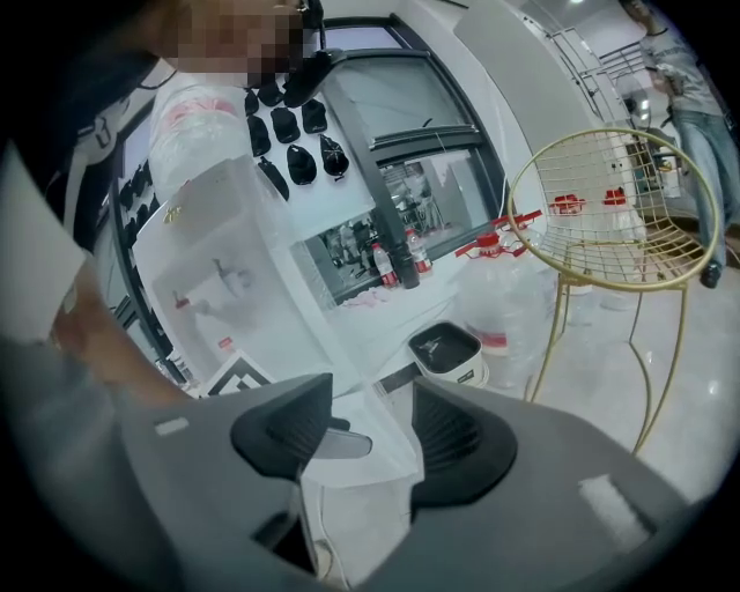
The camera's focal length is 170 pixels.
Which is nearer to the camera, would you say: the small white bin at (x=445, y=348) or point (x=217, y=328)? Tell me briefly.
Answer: Should be point (x=217, y=328).
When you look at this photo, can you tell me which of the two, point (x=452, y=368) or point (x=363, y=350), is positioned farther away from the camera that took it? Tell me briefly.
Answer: Looks like point (x=363, y=350).
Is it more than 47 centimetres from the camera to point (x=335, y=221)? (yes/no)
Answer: yes
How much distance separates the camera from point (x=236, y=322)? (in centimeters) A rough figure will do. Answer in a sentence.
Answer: Point (x=236, y=322) sits about 26 centimetres away.
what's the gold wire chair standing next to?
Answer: big clear bottles with red tops
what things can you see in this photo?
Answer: there's a gold wire chair, large clear water bottles with red tops, a small bin with a black liner, a white dispenser with a big bottle on top, rows of black objects, windows, a couple of people and the gripper's jaws.
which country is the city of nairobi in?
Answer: nairobi is in kenya.
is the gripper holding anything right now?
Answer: no, the jaws are open and there's nothing gripped between them.
